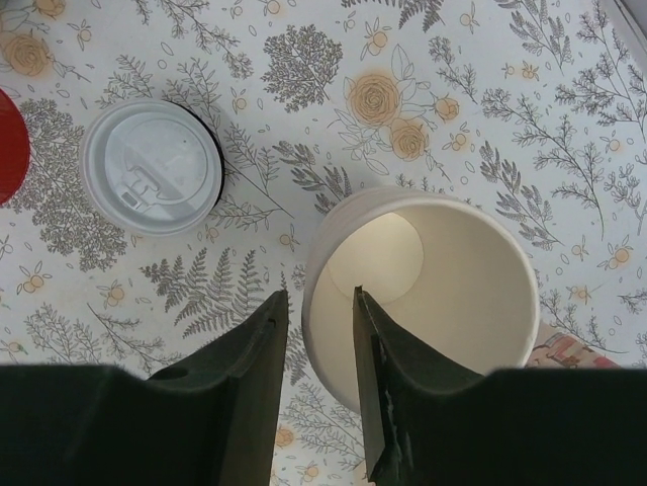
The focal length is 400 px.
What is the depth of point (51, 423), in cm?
3.1
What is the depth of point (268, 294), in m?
0.322
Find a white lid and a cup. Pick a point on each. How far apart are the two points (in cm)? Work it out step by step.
White lid: pixel (152, 162), depth ≈ 27.5 cm
Cup: pixel (448, 272), depth ≈ 21.8 cm
Difference across the image ≈ 20.1 cm
Depth difference = 27.5 − 21.8 = 5.7 cm
Straight-line distance = √(difference across the image² + depth difference²) = √(20.1² + 5.7²) = 20.9 cm
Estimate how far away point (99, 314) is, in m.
0.314
